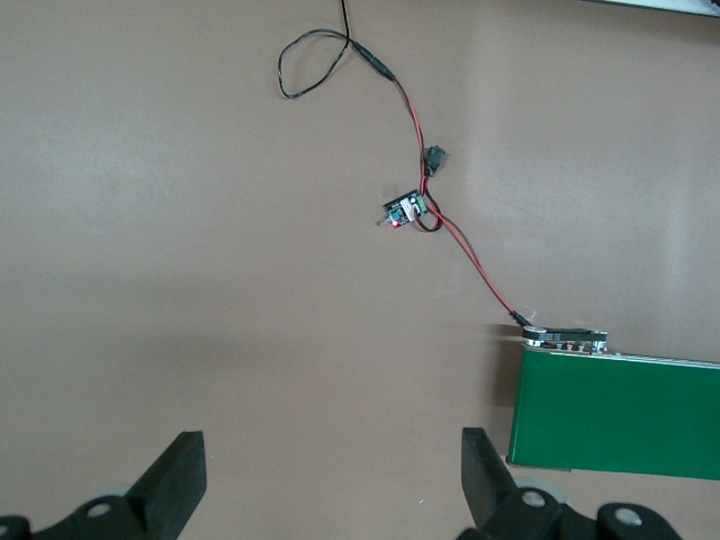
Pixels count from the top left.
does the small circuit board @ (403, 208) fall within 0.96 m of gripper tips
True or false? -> true
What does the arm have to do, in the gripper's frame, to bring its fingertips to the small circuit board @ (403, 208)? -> 0.062 m right / 0.113 m up / 0.424 m forward
